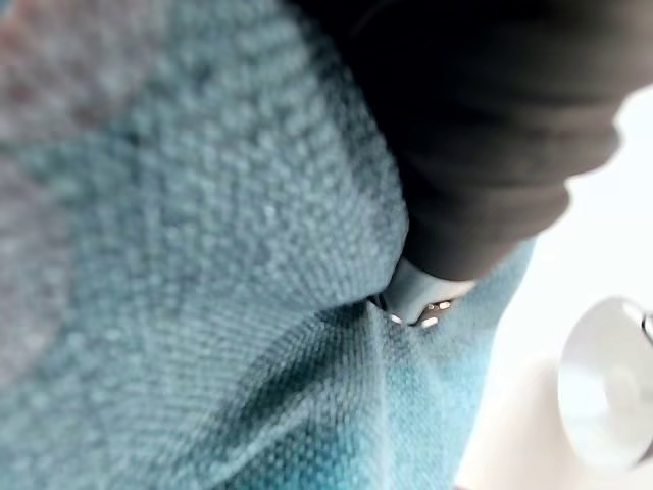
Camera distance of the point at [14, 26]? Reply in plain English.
Depth: 0.04 meters.
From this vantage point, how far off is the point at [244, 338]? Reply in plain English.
0.07 meters.
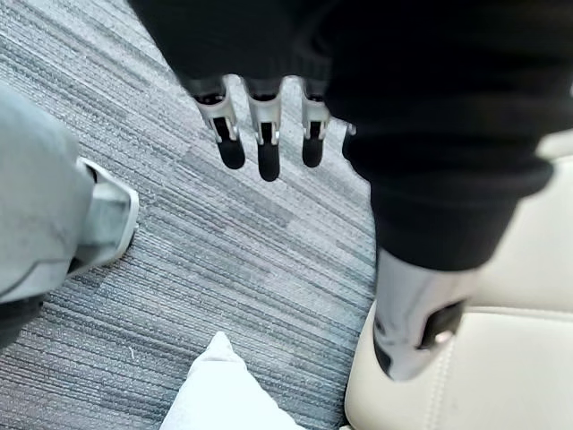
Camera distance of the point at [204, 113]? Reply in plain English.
Depth: 0.14 meters.
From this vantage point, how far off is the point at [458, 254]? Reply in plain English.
0.06 meters.
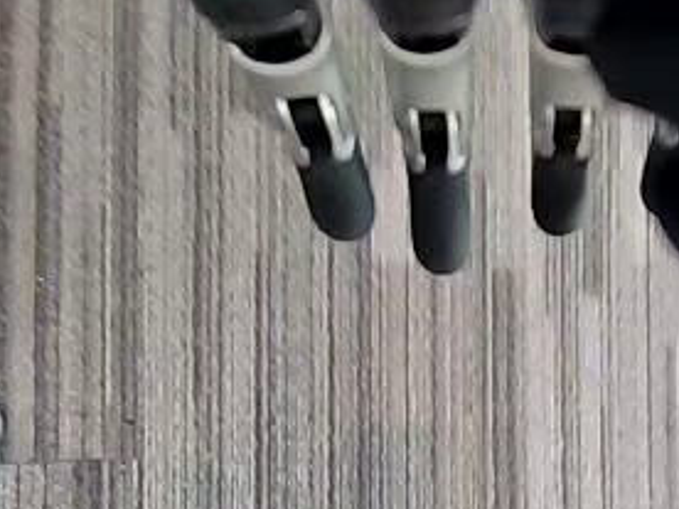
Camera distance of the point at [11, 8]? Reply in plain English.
Depth: 0.60 meters.
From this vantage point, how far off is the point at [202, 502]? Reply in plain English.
0.58 meters.
